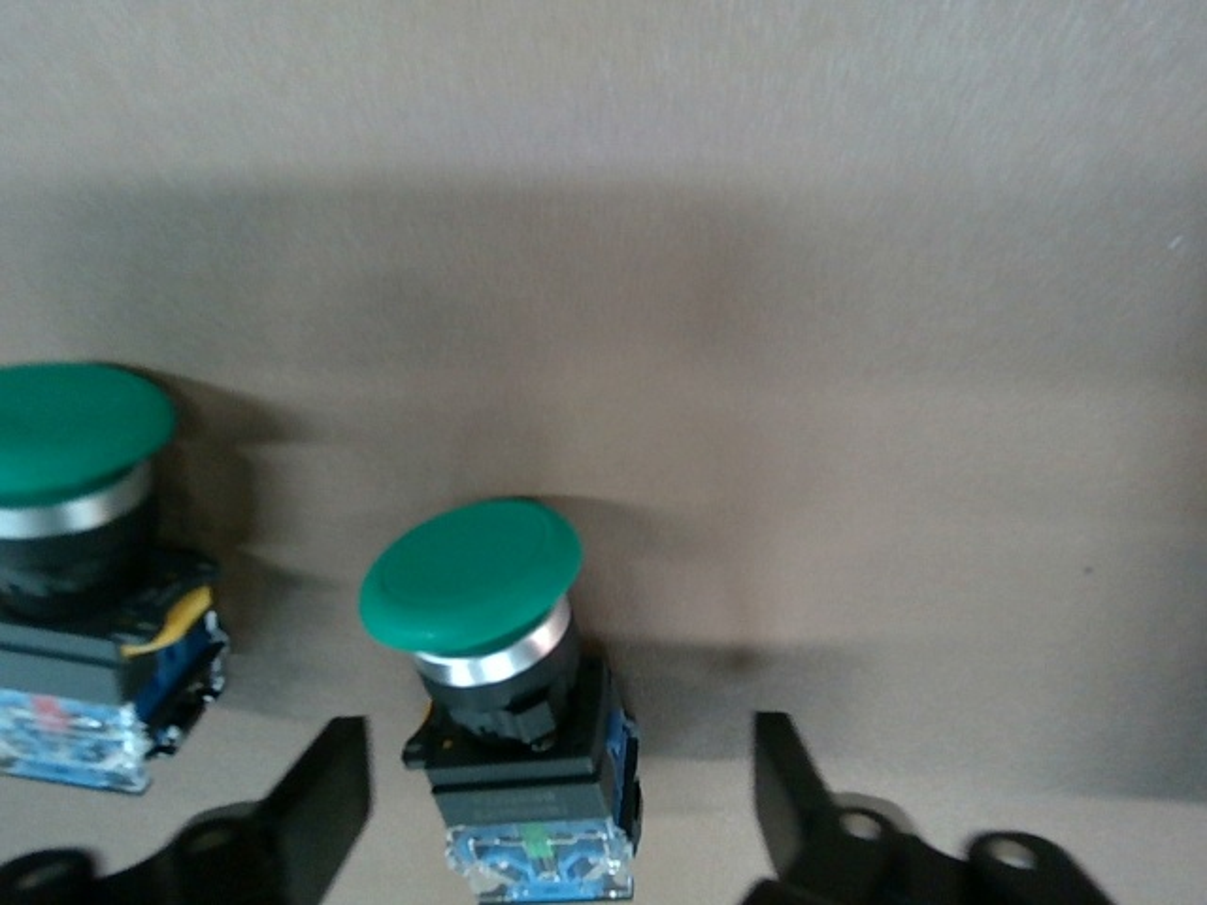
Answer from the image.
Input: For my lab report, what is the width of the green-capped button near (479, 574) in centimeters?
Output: around 3.7 centimeters
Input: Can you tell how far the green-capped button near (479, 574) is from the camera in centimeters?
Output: around 12.1 centimeters
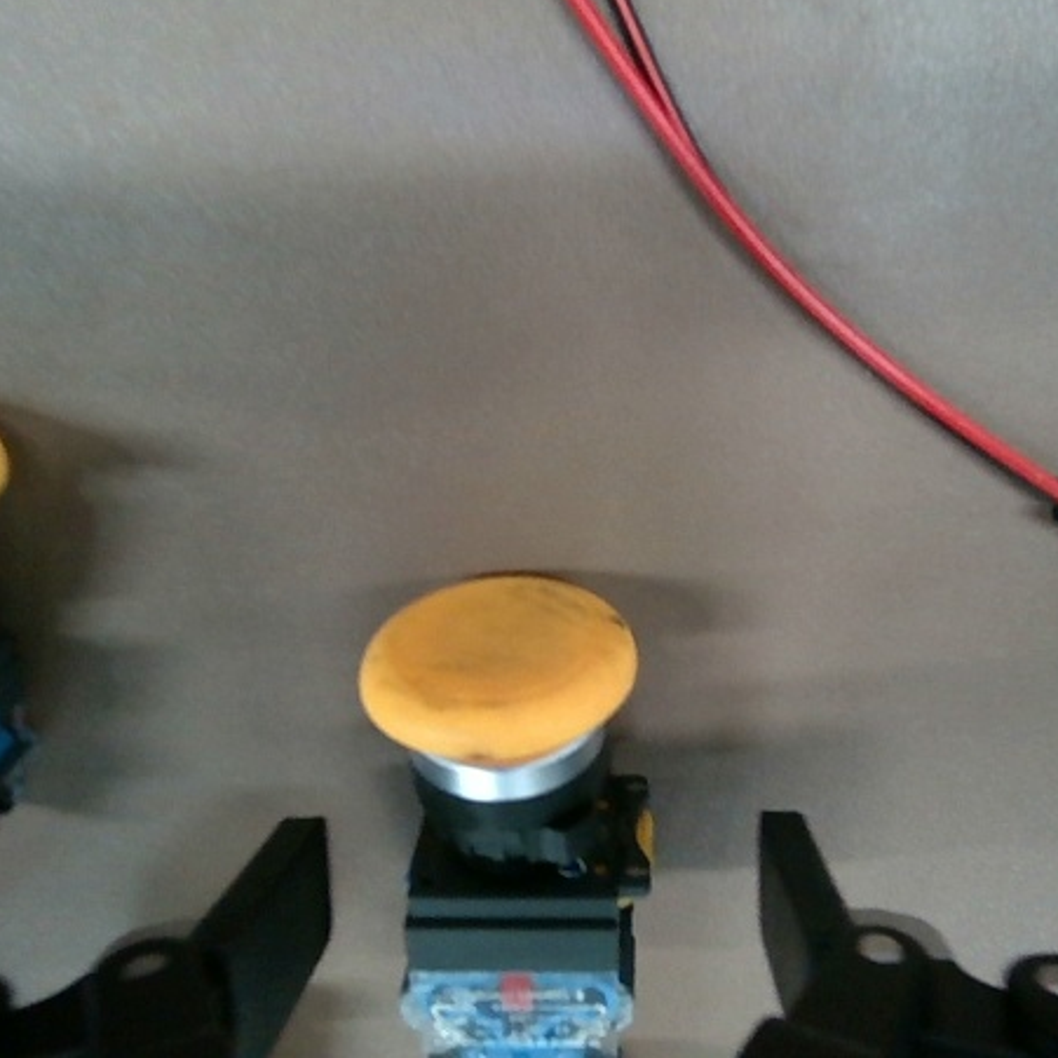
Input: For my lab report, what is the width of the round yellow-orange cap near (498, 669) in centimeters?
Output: around 3.8 centimeters
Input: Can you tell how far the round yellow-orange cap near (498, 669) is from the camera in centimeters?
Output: around 12.7 centimeters
